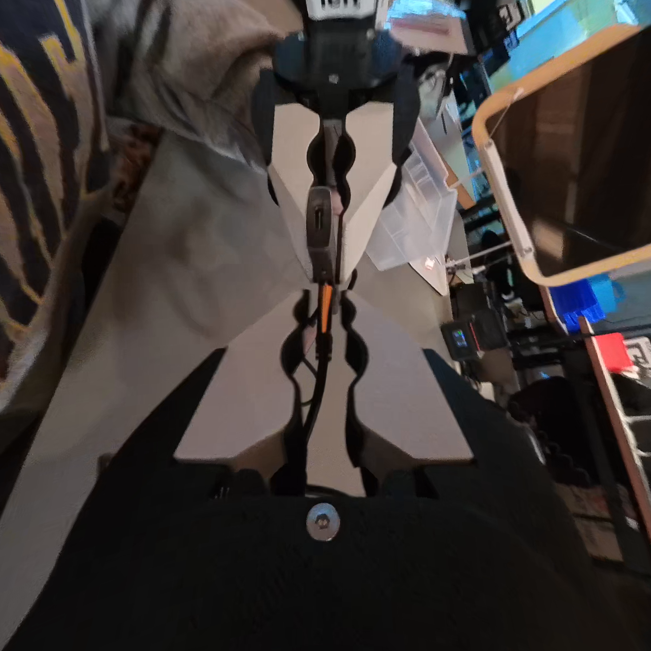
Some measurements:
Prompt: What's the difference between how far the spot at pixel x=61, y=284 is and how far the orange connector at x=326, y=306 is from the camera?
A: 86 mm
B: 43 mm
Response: B: 43 mm

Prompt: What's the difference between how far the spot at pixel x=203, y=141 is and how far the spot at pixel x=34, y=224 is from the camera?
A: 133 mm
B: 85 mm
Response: A: 133 mm

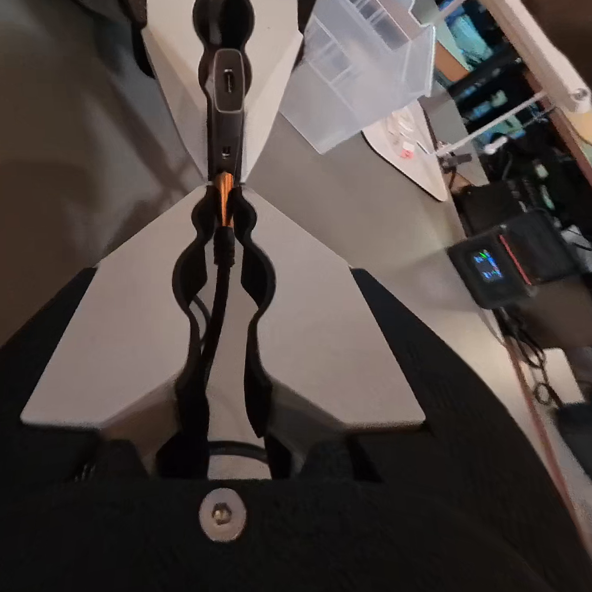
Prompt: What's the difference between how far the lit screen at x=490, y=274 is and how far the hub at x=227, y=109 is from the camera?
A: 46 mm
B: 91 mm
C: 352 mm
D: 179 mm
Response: C: 352 mm

